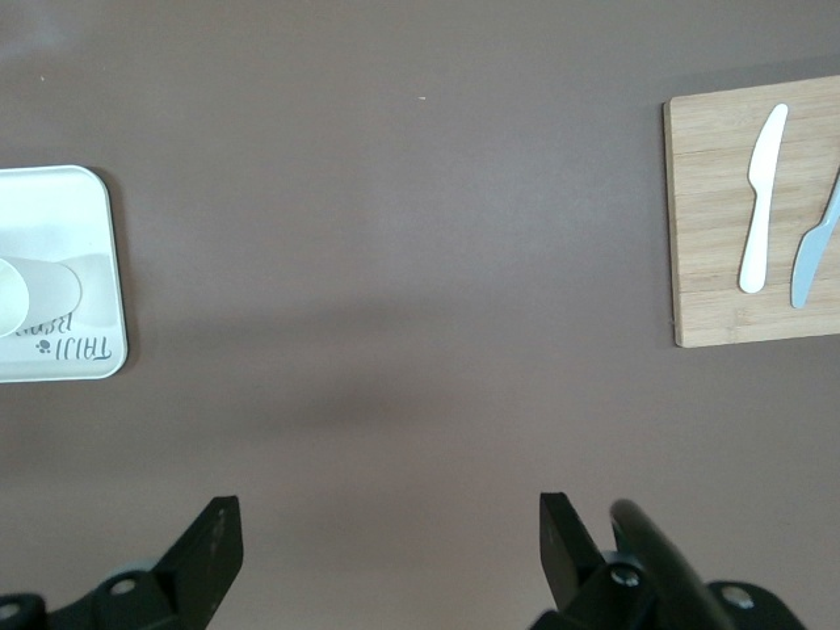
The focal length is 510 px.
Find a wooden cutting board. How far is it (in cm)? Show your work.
Pixel: (709, 263)
Edge pixels: (750, 87), (760, 340)
Span in pixels = sqrt((760 - 750)^2 + (340 - 87)^2) = 253 px
True span: about 23.8 cm
Depth = focal length * true span / span in pixels = 510 * 23.8 / 253 = 48.0 cm
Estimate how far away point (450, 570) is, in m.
0.555
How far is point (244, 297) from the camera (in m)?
0.525
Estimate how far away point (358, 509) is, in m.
0.550
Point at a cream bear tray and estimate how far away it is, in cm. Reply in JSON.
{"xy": [66, 210], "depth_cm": 51.8}
